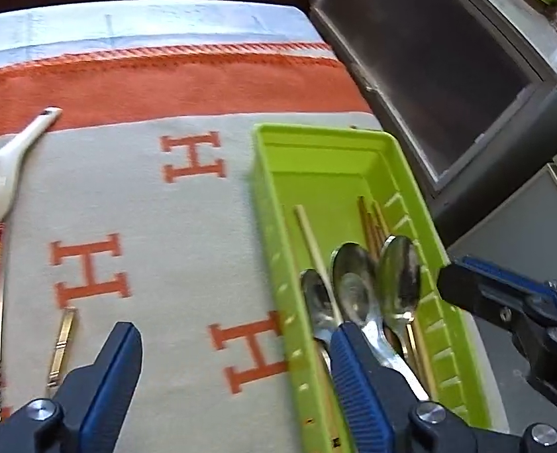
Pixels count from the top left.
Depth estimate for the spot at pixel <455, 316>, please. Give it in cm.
24.9 cm.

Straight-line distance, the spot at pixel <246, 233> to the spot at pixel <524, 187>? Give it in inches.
20.1 in.

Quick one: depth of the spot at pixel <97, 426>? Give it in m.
0.074 m.

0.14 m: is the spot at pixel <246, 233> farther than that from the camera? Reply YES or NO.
YES.

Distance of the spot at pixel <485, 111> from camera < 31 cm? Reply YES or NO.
NO.

